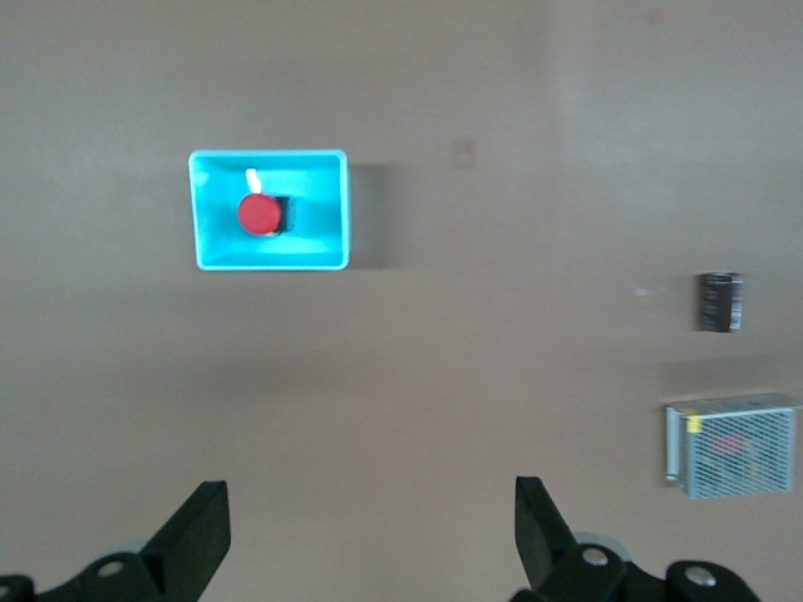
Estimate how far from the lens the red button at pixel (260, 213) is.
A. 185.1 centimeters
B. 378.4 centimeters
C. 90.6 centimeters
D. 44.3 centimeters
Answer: D. 44.3 centimeters
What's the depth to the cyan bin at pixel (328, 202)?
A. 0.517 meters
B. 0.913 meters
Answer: A. 0.517 meters
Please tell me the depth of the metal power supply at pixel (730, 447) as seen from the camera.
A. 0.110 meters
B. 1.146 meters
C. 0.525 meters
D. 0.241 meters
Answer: C. 0.525 meters
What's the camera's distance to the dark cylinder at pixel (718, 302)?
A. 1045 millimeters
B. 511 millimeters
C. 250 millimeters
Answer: B. 511 millimeters
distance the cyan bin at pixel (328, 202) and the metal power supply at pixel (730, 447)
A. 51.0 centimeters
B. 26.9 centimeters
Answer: A. 51.0 centimeters
